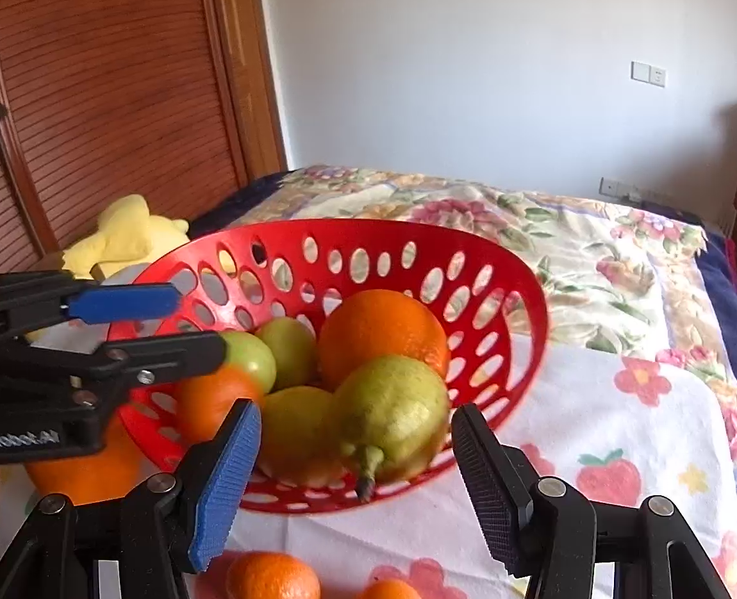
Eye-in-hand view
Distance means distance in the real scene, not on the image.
The point at x=496, y=543 and the point at x=239, y=338: distance?
~190 mm
Depth-wise, the floral cloth @ x=610, y=412 or the point at x=327, y=65: which comes first?
The floral cloth @ x=610, y=412
